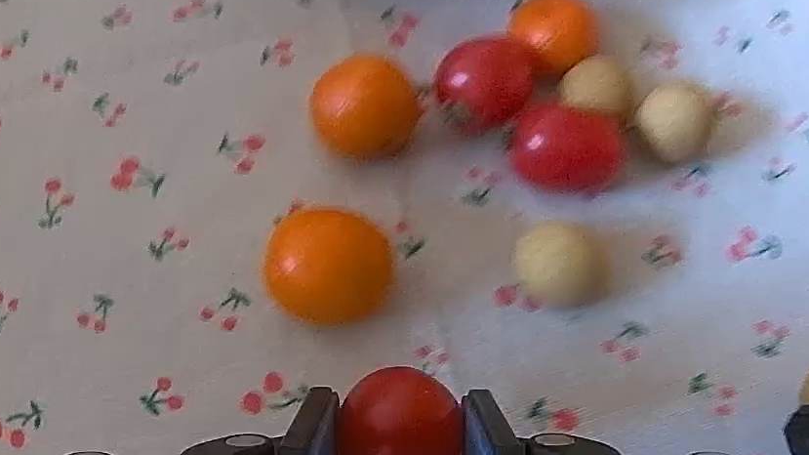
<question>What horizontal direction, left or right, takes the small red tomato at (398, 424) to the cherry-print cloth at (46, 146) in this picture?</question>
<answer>left</answer>
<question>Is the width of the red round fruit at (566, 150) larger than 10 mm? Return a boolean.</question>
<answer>True</answer>
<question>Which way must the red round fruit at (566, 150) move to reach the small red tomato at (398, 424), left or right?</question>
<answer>left</answer>
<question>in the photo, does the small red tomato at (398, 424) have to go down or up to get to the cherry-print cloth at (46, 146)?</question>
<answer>up</answer>
